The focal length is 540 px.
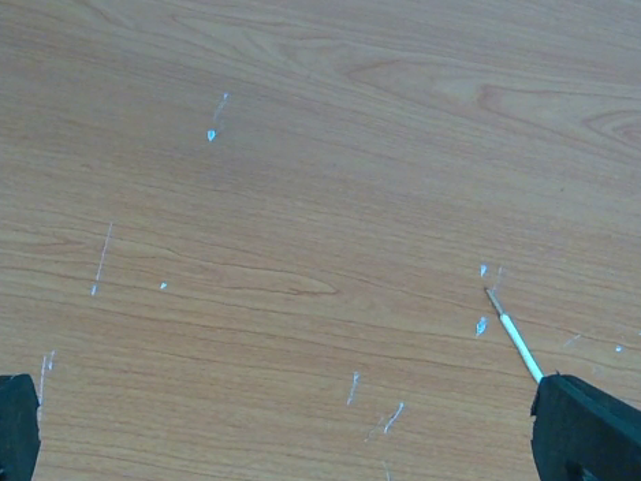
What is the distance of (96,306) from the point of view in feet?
1.00

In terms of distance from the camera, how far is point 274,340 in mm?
324

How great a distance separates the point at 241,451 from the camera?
0.30 meters

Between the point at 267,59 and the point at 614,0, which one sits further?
the point at 614,0

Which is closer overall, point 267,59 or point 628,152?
point 267,59

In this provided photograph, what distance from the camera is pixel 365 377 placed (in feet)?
1.08

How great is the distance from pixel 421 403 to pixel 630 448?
27.2 cm

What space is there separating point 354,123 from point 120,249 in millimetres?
184

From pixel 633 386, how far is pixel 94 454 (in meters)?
0.34

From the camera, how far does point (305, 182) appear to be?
0.36 m

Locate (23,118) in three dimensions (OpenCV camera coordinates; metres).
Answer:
(-0.191, -0.079, 0.328)

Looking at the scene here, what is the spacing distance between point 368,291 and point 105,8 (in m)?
0.27

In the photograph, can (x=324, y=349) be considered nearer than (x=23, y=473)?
No

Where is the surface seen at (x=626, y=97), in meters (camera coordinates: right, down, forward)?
(0.255, -0.119, 0.456)

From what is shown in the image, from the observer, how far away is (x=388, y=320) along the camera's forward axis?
34.5 centimetres

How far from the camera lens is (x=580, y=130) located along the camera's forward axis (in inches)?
17.06

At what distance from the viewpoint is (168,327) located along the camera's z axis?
1.021 feet
